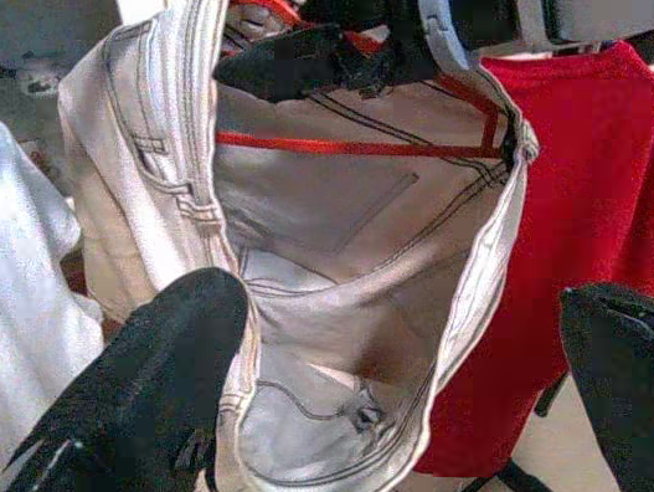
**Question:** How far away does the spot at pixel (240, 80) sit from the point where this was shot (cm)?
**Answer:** 25.9

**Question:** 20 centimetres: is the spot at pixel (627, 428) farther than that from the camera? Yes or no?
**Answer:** No

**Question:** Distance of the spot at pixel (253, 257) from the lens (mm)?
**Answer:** 442

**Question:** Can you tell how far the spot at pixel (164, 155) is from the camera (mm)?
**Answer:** 287

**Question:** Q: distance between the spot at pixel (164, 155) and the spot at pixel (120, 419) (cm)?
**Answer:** 24.6

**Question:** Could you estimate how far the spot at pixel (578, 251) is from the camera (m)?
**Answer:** 0.474

